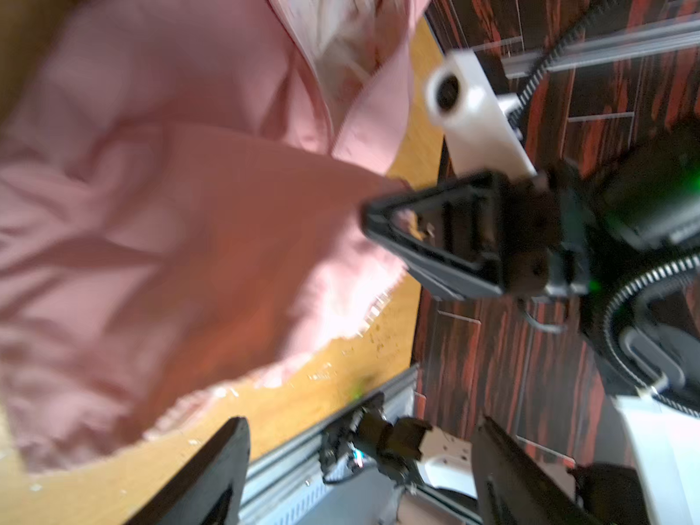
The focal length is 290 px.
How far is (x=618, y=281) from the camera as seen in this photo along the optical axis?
17.4 cm

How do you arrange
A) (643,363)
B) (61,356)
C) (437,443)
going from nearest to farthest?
(61,356) < (643,363) < (437,443)

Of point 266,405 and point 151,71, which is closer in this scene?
point 151,71

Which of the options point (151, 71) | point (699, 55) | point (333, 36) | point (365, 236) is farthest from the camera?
point (699, 55)

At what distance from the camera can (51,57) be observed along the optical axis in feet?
0.55

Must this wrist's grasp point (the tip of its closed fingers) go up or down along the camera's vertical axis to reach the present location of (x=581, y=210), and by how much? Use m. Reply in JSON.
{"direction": "up", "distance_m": 0.077}

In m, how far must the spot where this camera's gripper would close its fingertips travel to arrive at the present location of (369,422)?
0.48

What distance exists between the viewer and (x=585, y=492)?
321mm

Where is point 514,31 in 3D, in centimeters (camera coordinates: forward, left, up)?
(62.2, -34.8, 45.7)

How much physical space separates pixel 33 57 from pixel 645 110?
0.88 meters

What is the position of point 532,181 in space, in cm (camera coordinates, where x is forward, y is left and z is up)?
(15.6, -9.8, 4.0)

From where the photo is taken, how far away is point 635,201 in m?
0.16

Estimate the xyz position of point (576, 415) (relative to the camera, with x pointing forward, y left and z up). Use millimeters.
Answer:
(603, -477, -301)

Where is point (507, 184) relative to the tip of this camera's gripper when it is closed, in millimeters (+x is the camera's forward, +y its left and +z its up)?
(70, -86, 93)

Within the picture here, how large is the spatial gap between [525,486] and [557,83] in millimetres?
841

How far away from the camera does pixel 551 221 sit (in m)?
0.14

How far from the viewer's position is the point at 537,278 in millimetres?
138

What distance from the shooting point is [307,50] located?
29.8 cm

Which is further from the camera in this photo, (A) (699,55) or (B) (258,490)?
(A) (699,55)

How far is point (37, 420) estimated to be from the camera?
15.4 centimetres

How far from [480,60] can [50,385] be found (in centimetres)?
29.0

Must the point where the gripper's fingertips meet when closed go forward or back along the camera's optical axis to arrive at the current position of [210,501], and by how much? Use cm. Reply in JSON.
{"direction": "back", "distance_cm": 3.2}

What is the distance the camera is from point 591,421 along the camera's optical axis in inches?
23.16

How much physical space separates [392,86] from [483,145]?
191mm

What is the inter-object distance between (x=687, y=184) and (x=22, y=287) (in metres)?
0.36

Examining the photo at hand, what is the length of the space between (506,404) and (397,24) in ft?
2.40

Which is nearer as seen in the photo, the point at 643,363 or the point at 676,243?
the point at 676,243
